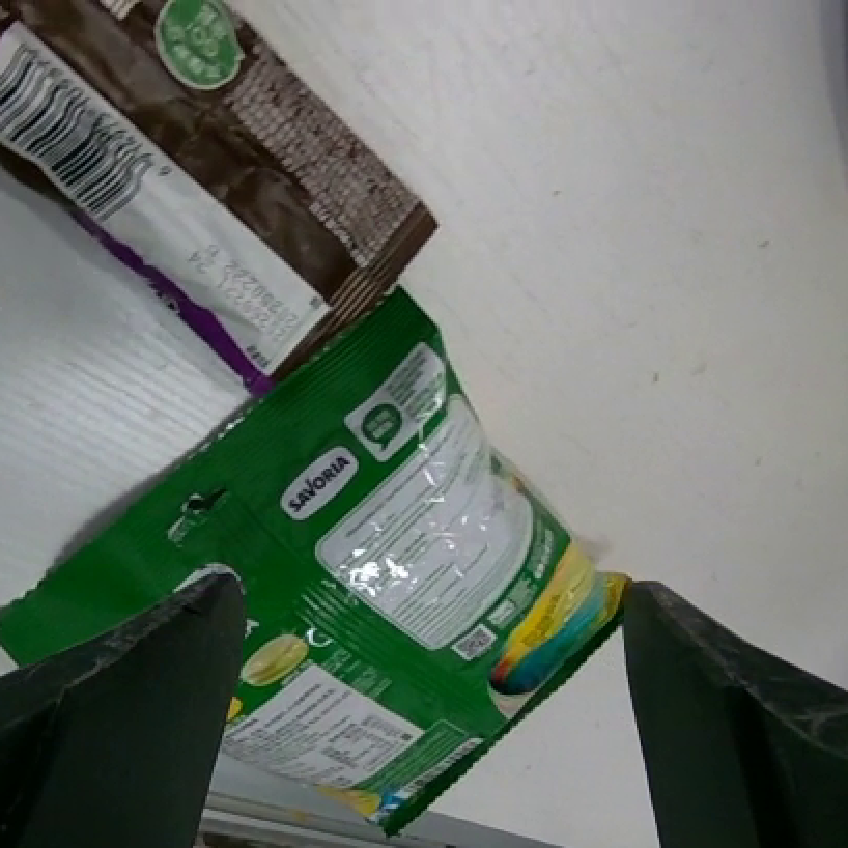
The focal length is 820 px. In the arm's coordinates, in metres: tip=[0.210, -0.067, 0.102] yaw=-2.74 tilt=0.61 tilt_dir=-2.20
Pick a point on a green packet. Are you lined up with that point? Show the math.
Green packet: at (421, 600)
Spot straight below the gripper: (280, 426)
Error right in the image ≈ 0.026 m
Error up in the image ≈ -0.050 m
Image right, in the arm's axes = (cos(yaw), sin(yaw)) = (cos(-2.74), sin(-2.74)) = (-0.920, -0.391)
Image up, in the arm's axes = (-sin(yaw), cos(yaw)) = (0.391, -0.920)
Move = error right * image right + error up * image up = 0.026 * (-0.920, -0.391) + (-0.050) * (0.391, -0.920) = (-0.043, 0.036) m
Goal = tip + move = (0.210, -0.067) + (-0.043, 0.036) = (0.167, -0.031) m
Distance to move = sqrt((-0.043)^2 + 0.036^2) = 0.056 m
Lined up (within 0.02 m)? 0.056 >= 0.02, so no
